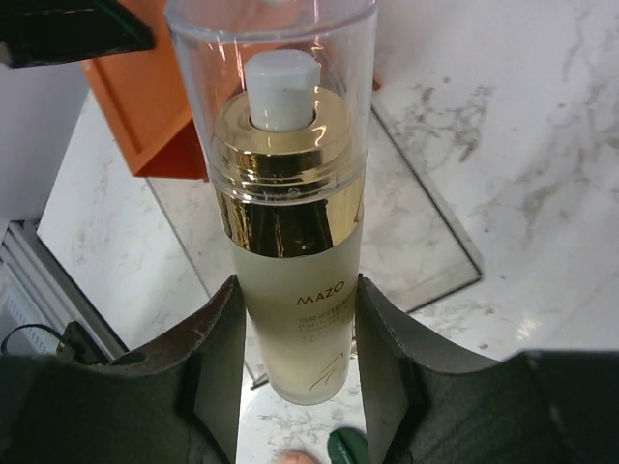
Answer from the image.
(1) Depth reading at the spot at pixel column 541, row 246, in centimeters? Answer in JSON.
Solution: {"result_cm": 28.4}
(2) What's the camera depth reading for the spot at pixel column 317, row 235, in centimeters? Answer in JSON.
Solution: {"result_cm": 10.4}
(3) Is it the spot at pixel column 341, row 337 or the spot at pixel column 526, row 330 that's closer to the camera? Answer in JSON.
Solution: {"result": "spot at pixel column 341, row 337"}
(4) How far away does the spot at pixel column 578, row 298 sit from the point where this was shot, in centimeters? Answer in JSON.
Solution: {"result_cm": 27.5}
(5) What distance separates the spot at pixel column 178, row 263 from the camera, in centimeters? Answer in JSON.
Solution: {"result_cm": 45.4}
